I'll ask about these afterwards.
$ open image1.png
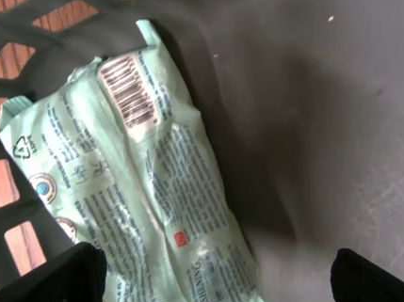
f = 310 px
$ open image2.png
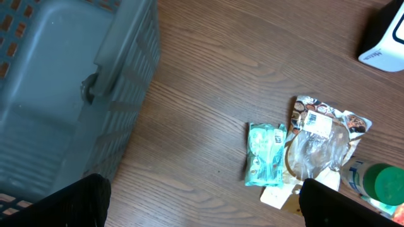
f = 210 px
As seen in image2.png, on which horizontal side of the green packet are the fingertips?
left
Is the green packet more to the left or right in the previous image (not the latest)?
left
